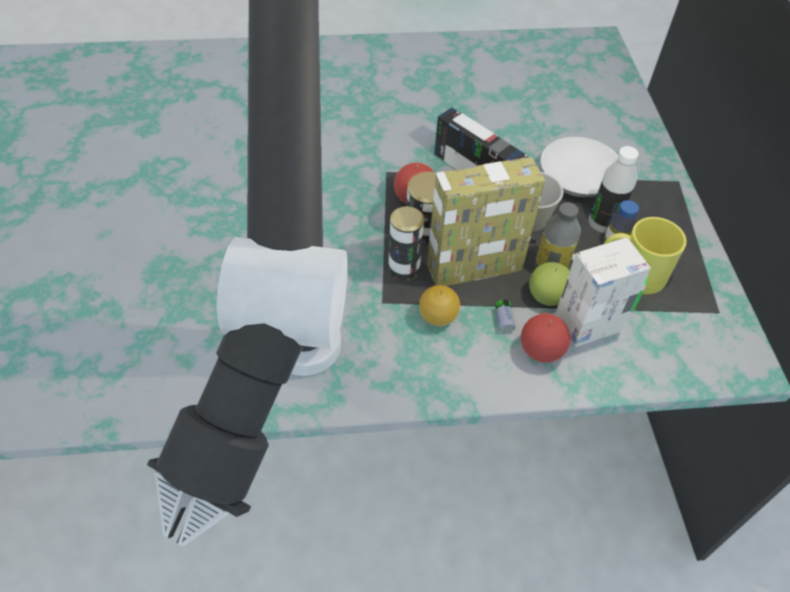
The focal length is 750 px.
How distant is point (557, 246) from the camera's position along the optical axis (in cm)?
122.5

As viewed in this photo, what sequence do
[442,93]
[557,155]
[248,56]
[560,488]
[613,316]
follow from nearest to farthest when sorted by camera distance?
[248,56] → [613,316] → [557,155] → [442,93] → [560,488]

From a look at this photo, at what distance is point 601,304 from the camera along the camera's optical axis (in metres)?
1.12

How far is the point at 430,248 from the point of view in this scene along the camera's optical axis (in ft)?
4.12

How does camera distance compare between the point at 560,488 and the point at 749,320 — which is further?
the point at 560,488

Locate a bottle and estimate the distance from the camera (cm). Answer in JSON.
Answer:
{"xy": [614, 189], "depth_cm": 127.9}

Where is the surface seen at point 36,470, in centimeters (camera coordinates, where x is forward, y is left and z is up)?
(191.3, 91.6, -44.7)

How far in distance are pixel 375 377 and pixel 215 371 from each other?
559 millimetres

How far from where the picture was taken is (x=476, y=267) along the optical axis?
4.118 ft

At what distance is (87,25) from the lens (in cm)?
309.7

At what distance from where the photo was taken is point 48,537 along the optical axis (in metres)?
1.81

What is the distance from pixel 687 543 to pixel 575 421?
0.40 m

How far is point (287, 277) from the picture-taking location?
596mm

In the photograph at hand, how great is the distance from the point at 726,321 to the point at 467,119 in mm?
577

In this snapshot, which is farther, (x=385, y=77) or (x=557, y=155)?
(x=385, y=77)

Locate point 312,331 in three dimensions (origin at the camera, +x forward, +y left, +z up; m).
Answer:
(0.604, 0.066, -0.029)

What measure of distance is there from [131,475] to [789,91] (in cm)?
171.0

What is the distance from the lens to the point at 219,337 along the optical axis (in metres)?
1.20
